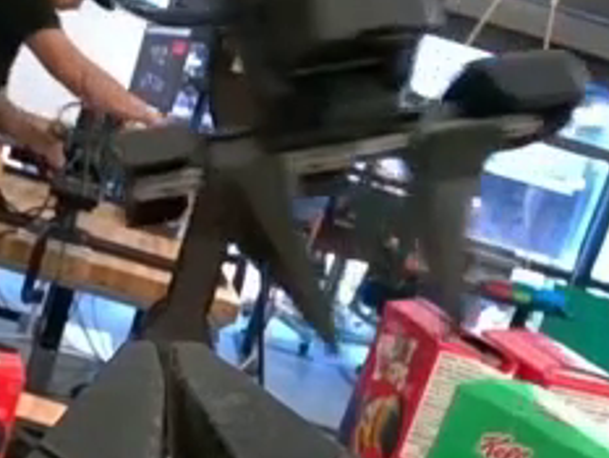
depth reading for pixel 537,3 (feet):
16.7
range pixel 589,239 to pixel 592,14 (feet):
4.0
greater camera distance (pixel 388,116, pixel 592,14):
pixel 592,14
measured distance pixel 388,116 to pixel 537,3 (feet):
16.5
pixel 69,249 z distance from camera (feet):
5.8
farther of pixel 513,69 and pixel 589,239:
pixel 589,239
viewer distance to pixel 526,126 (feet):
1.2
